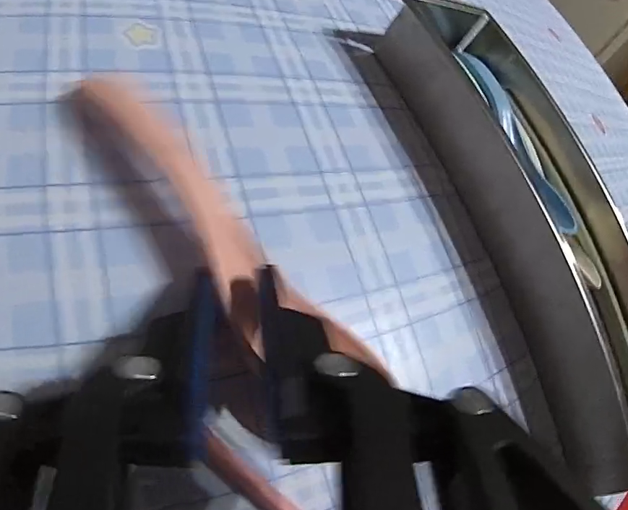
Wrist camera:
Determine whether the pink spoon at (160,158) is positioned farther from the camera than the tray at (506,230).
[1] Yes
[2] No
2
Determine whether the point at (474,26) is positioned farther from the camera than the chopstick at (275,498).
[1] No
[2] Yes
2
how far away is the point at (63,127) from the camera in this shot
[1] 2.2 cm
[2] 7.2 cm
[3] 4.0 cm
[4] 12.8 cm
4
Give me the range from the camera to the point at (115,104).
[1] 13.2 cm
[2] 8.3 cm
1
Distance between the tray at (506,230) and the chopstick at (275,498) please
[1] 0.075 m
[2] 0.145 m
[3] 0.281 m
2
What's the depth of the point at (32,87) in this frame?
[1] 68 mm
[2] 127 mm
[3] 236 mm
2
